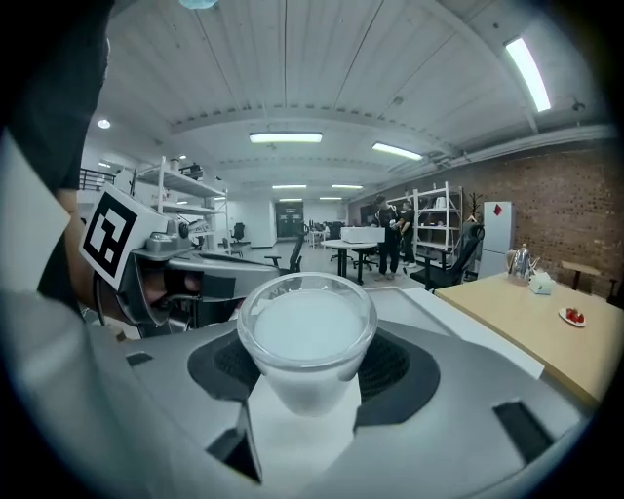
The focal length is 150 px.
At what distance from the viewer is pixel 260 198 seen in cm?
603.1

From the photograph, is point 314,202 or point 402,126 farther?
point 314,202

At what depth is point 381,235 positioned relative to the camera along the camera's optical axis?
2.31m

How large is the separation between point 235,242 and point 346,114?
6443 mm

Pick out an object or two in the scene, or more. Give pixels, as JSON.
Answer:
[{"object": "cup", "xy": [305, 337]}]

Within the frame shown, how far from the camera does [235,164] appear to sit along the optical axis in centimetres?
346.5

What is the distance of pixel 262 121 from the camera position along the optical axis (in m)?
1.81

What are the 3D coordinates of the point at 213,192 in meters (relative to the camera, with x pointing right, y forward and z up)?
(-2.034, 2.586, 1.090)

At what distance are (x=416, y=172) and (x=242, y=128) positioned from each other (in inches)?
176.33

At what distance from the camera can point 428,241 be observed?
10.957 feet

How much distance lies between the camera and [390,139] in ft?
8.03

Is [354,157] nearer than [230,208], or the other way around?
[354,157]

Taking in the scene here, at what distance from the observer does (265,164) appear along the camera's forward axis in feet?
11.82

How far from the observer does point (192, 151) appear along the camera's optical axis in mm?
2244

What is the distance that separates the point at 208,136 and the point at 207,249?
2.48 m

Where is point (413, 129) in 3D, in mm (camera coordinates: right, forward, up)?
(1873, 1971, 2158)

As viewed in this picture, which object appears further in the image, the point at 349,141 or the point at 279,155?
the point at 279,155

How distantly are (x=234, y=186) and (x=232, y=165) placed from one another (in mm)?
2134
